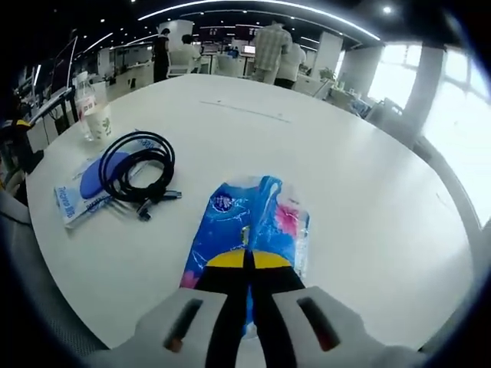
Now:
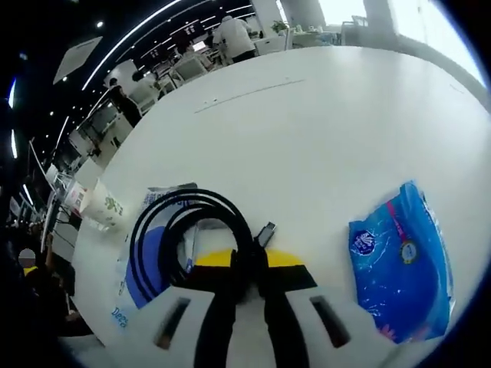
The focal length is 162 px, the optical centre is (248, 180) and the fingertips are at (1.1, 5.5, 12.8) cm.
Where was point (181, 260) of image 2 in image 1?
[128, 177]
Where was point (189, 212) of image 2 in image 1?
[148, 153]
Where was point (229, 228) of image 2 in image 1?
[163, 170]
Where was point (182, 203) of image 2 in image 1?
[149, 144]
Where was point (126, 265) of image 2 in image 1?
[91, 164]
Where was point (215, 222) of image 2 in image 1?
[160, 165]
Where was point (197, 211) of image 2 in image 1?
[154, 153]
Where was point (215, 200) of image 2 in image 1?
[168, 150]
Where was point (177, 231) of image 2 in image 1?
[134, 159]
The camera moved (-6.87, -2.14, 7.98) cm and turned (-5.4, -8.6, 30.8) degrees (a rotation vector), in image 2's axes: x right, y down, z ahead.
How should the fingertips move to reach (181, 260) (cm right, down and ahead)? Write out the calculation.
Match in image 1: (128, 177)
Lens distortion: too large to triangulate
Estimated depth: about 13.9 cm
Right of the camera: about -6.7 cm
Down from the camera: about 8.0 cm
From the fingertips = (right, down, depth) - fingertips = (-6.7, 8.0, 13.9) - (1.1, 5.5, 12.8) = (-7.8, 2.5, 1.1) cm
Between the fingers? no
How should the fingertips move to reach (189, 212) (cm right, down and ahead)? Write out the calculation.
Match in image 1: (148, 153)
Lens distortion: too large to triangulate
Estimated depth: about 16.6 cm
Right of the camera: about -6.4 cm
Down from the camera: about 3.5 cm
From the fingertips = (right, down, depth) - fingertips = (-6.4, 3.5, 16.6) - (1.1, 5.5, 12.8) = (-7.5, -2.0, 3.8) cm
Between the fingers? no
